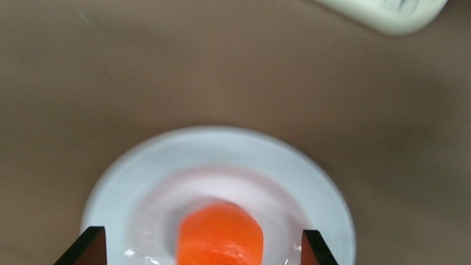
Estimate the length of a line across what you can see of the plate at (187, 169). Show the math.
Physical span ≈ 23.0 cm
Edges: (82, 225), (352, 225)
Apparent span = 352 − 82 = 270 px
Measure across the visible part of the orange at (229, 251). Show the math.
Physical span ≈ 6.8 cm
Edges: (176, 251), (262, 251)
Apparent span = 262 − 176 = 86 px
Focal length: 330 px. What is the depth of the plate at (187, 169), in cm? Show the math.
Distance = focal length × physical span ÷ apparent span = 330 × 23.0 ÷ 270 = 28.1 cm
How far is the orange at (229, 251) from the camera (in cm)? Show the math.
Distance = focal length × physical span ÷ apparent span = 330 × 6.8 ÷ 86 = 26.1 cm
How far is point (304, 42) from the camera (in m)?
0.25
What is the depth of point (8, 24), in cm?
25.5
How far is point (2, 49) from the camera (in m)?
0.26
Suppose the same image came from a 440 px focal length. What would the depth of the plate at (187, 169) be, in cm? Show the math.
Distance = focal length × physical span ÷ apparent span = 440 × 23.0 ÷ 270 = 37.5 cm
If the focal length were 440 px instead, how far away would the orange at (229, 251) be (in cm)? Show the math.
Distance = focal length × physical span ÷ apparent span = 440 × 6.8 ÷ 86 = 34.8 cm
